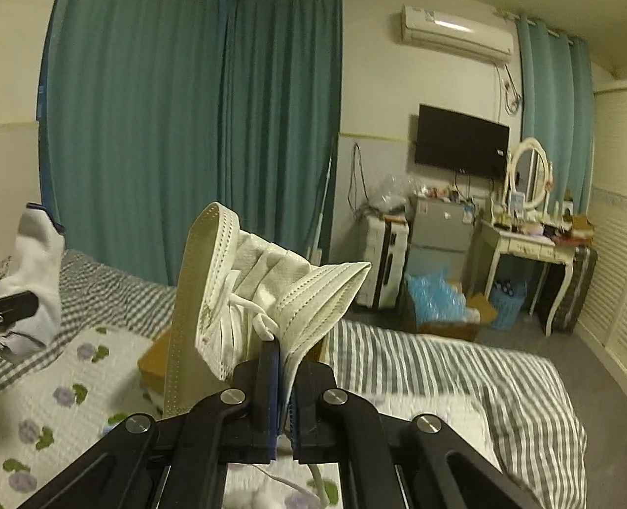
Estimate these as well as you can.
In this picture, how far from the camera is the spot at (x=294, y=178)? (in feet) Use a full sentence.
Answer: The distance from the camera to the spot at (x=294, y=178) is 7.4 ft.
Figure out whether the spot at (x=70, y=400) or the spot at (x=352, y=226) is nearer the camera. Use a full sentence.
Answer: Between the spot at (x=70, y=400) and the spot at (x=352, y=226), the nearer to the camera turns out to be the spot at (x=70, y=400).
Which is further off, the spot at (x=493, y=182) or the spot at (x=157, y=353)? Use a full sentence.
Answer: Comparing the spot at (x=157, y=353) and the spot at (x=493, y=182), the more distant object is the spot at (x=493, y=182).
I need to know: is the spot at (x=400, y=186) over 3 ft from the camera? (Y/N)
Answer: Y.
